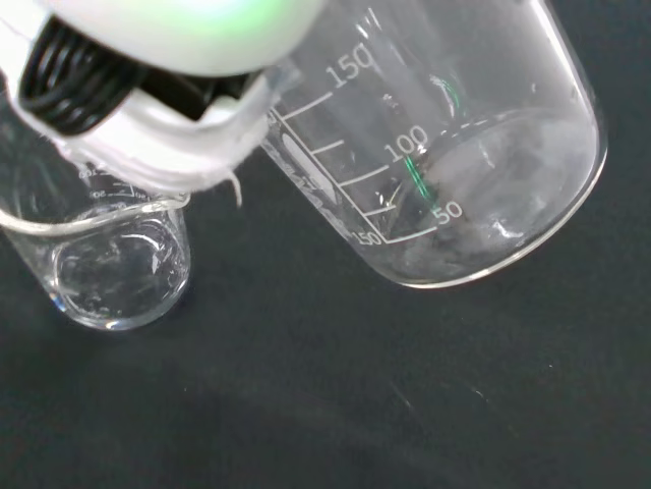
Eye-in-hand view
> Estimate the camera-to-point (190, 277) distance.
296 mm
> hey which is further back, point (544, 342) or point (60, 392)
point (544, 342)
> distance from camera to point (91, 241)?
289 mm
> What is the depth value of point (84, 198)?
295 mm
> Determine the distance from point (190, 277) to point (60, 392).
74 mm
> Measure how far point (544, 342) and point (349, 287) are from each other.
98 mm
